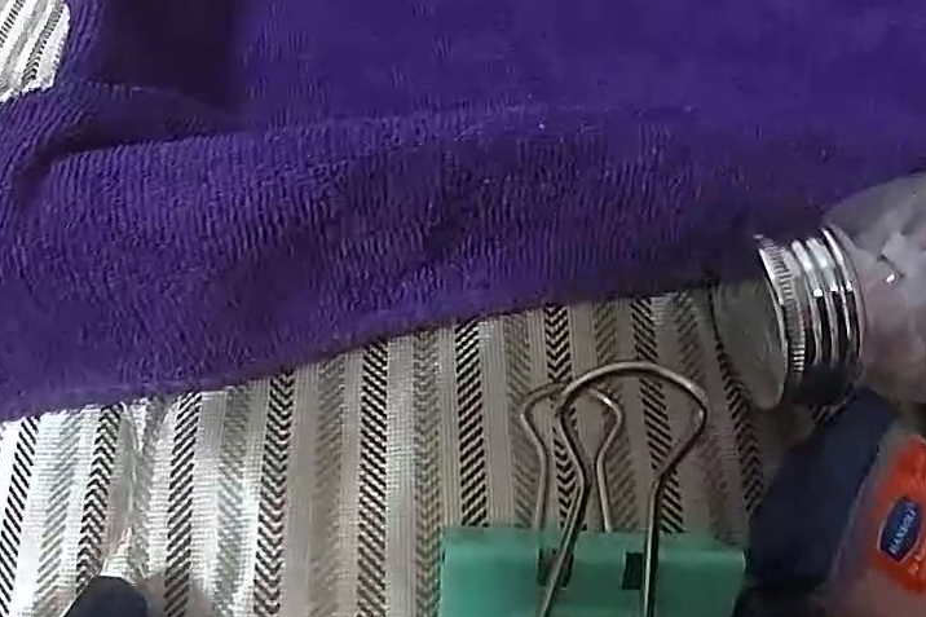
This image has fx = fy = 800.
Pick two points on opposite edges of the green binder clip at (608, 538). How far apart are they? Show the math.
Actual size ≈ 4.0 cm
Endpoints: (444, 531), (725, 544)
Apparent size = √((725 − 444)² + (544 − 531)²) = 281 px
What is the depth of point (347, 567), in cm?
11.7
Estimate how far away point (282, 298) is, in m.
0.12
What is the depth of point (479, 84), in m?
0.16
